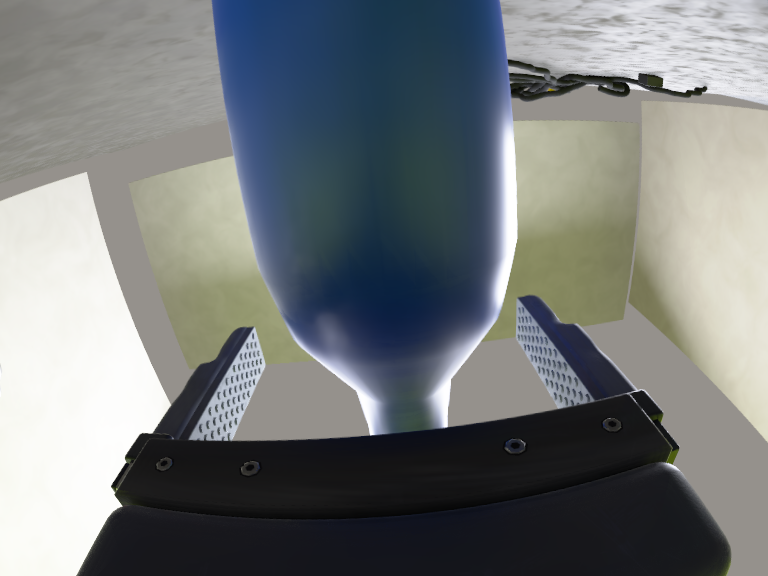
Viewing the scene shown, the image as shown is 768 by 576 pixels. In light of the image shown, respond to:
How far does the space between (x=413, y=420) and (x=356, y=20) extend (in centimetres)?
10.4

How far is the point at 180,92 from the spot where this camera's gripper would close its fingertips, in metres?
0.641

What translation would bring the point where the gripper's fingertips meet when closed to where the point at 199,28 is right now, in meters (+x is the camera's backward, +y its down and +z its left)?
(-0.108, -0.252, 0.167)

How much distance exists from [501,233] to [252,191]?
53 millimetres

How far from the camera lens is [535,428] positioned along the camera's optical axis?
69mm

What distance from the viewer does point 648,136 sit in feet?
10.215

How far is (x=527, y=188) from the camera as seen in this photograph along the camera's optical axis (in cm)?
394.4

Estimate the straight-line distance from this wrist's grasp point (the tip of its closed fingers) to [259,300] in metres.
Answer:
4.527

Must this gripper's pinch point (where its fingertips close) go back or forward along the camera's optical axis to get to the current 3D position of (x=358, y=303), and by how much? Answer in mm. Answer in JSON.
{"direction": "back", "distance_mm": 87}

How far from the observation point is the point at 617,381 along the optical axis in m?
0.094

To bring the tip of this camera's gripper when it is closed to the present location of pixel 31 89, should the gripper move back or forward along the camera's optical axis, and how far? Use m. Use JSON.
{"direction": "forward", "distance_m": 0.072}

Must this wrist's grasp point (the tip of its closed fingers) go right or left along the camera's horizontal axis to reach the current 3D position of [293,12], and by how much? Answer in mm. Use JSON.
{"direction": "left", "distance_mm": 17}

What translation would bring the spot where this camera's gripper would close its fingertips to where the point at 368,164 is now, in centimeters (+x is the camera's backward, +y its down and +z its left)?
(9.9, -4.0, 0.4)

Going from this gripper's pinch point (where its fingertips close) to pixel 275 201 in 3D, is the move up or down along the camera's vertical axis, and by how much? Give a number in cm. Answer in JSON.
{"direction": "up", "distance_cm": 3.6}

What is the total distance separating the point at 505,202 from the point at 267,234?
0.051 meters

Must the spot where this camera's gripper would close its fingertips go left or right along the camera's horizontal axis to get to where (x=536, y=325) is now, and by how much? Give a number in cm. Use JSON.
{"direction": "right", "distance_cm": 5.4}

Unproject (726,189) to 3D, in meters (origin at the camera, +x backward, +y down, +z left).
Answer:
(-2.199, -0.782, -2.719)

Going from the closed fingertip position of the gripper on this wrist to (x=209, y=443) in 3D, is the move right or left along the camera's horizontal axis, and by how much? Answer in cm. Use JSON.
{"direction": "left", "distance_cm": 3.9}

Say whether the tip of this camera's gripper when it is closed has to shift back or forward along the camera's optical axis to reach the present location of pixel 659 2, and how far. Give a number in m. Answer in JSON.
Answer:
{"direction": "forward", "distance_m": 0.075}

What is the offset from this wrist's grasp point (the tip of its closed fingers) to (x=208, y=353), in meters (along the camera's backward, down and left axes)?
(-4.592, 0.843, 2.311)
